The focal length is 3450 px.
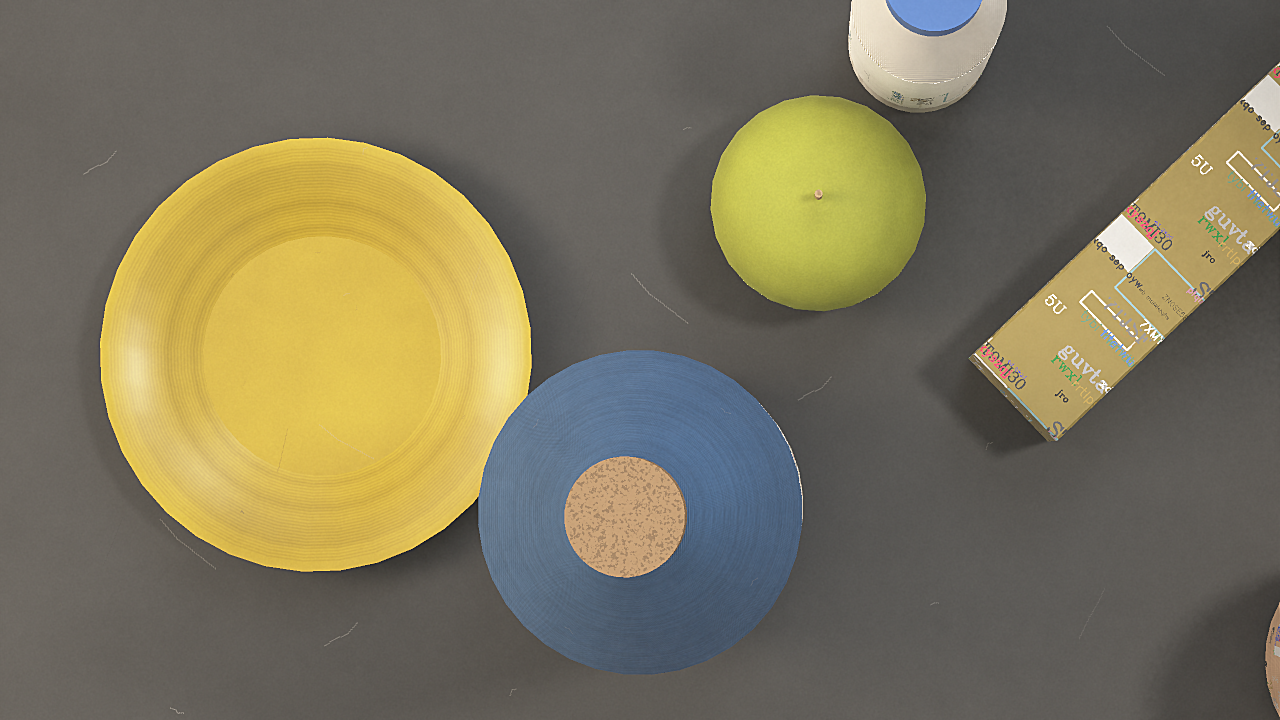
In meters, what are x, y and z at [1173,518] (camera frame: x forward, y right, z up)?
(1.157, 0.179, -0.053)

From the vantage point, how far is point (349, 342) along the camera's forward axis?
116.8 centimetres

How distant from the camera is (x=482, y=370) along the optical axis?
1157 mm

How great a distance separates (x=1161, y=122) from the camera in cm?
116.1

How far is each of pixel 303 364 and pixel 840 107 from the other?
204mm

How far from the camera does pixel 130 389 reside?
115.8cm

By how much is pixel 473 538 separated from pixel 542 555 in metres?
0.27

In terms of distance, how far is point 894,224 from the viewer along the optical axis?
110.9 cm

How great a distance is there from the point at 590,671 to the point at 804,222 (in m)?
0.18

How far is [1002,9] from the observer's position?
3.466 ft

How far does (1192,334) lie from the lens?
3.801 ft

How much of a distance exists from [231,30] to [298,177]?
0.195ft

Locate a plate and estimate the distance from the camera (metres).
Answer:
[314, 353], 1.169 metres

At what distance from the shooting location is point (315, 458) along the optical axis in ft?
3.83

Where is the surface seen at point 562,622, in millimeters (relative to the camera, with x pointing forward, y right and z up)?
(917, -21, -70)
